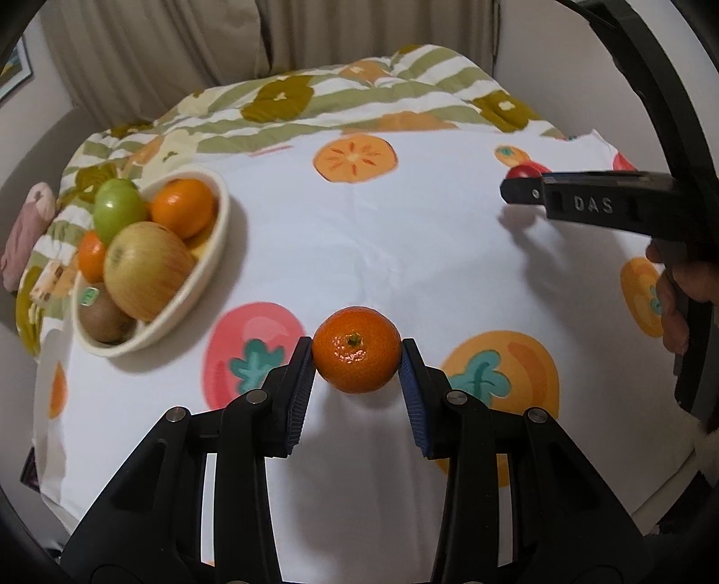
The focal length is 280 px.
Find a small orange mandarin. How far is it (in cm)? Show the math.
Pixel: (355, 345)
Opposite edges: (326, 319), (388, 381)
Apparent span = sqrt((388 - 326)^2 + (381 - 319)^2) = 88 px
Physical span: about 3.5 cm
Distance from the camera = focal length * physical span / apparent span = 280 * 3.5 / 88 = 11.1 cm
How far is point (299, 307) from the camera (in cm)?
17.6
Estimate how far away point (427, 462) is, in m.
0.118
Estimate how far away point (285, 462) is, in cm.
12.5
